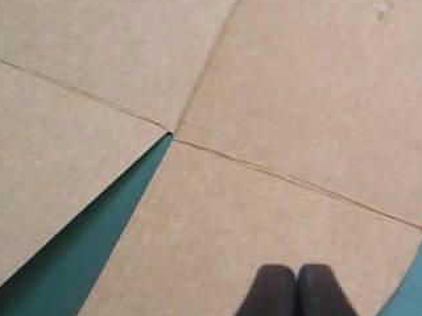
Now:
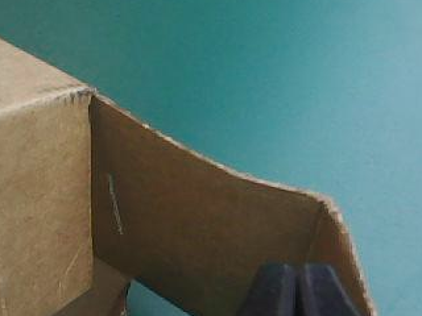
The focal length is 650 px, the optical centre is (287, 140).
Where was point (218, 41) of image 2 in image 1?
out of view
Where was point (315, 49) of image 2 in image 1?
out of view
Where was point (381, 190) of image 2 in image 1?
out of view
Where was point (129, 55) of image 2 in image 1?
out of view
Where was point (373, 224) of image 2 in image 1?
out of view
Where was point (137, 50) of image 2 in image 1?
out of view
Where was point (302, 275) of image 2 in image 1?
on the gripper
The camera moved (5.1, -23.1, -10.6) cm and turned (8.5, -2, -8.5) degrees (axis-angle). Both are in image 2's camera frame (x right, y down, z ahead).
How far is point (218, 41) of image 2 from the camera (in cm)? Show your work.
Match in image 1: out of view, so can't triangulate
Estimated depth ≈ 56.2 cm
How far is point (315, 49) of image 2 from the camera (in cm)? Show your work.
Match in image 1: out of view, so can't triangulate
Estimated depth ≈ 56.7 cm
